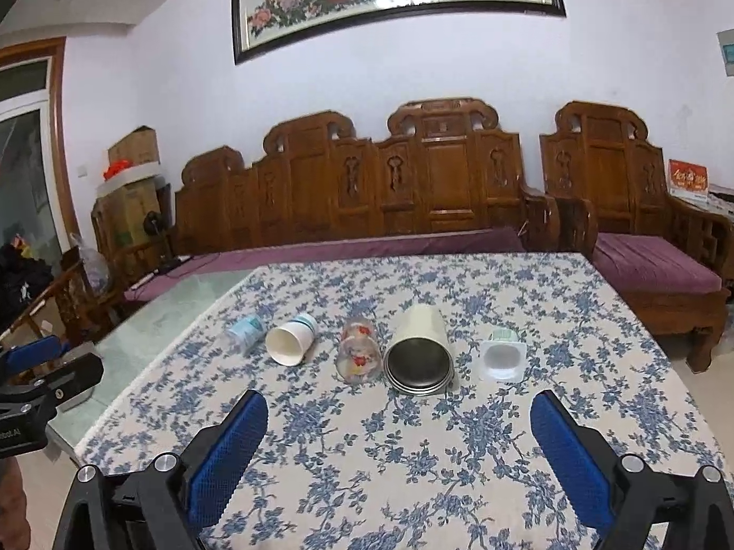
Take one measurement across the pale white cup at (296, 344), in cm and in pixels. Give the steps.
Real size ~ 6.1 cm
Endpoints: (285, 323), (303, 357)
Apparent size = sqrt((303 - 285)**2 + (357 - 323)**2) = 38 px
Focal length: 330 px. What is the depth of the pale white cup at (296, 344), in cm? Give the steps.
Depth = focal length * real size / apparent size = 330 * 6.1 / 38 = 53.0 cm
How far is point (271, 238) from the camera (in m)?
1.70
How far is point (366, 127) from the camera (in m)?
1.46
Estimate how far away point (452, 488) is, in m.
0.30
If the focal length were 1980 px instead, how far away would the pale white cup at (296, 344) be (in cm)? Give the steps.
Depth = focal length * real size / apparent size = 1980 * 6.1 / 38 = 317.8 cm
